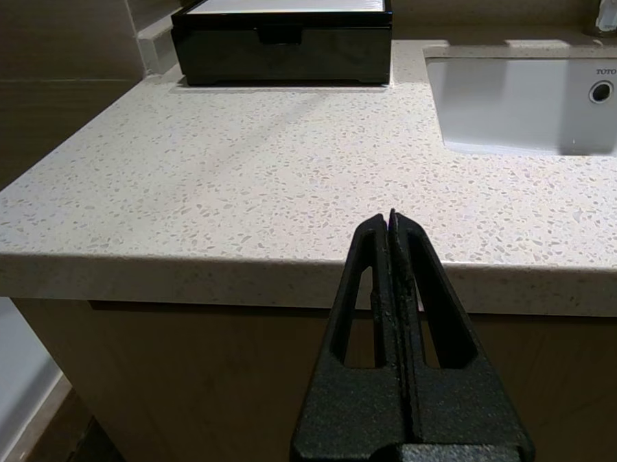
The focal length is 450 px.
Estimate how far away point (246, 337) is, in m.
0.314
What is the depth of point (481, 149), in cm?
64.1
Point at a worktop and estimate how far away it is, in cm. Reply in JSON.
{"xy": [255, 179], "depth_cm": 31.9}
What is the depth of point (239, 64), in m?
0.449
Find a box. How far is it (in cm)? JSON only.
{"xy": [286, 55], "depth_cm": 44.2}
